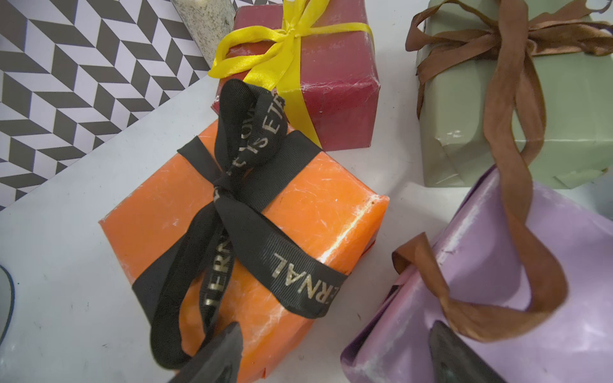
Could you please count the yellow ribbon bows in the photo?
There is one yellow ribbon bow.
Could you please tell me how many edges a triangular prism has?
Nine edges.
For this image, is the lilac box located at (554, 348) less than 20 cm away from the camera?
Yes
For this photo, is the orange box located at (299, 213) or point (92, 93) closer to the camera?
The orange box located at (299, 213), I think.
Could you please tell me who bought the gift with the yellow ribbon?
Sorry, the photo can't show that.
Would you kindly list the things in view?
Wrapped gift boxes, ribbons, a chevron-patterned surface, a speckled object and gripper tips.
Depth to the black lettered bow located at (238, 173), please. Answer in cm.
Looks like 12.4 cm.
